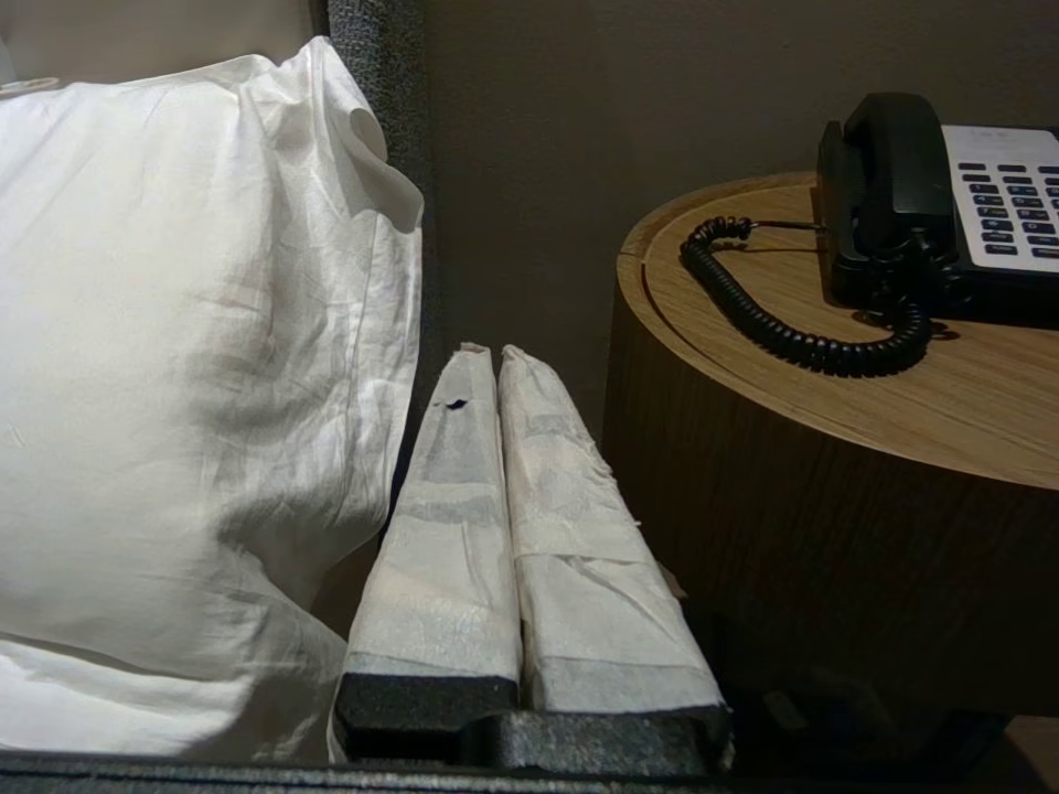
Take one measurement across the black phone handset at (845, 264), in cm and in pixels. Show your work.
Physical size ≈ 14.9 cm
Edge pixels: (750, 339), (950, 183)
Size in pixels = √((950 - 750)² + (339 - 183)²) = 254 px
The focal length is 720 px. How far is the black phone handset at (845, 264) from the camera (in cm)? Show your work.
Distance = focal length × physical size / size in pixels = 720 × 14.9 / 254 = 42.2 cm
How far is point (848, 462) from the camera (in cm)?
32.8
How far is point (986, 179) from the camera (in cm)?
46.4
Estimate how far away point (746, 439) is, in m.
0.36
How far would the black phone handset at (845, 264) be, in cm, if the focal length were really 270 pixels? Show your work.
Distance = focal length × physical size / size in pixels = 270 × 14.9 / 254 = 15.8 cm
